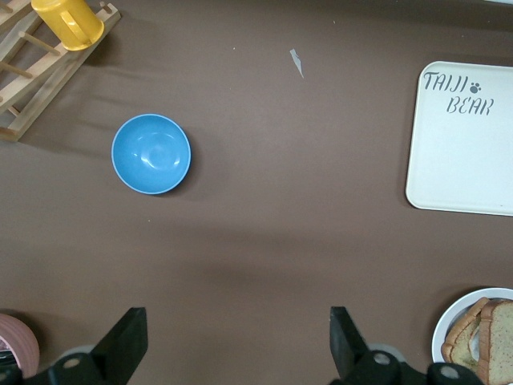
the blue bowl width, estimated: 13.2cm
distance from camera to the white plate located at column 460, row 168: 56.7cm
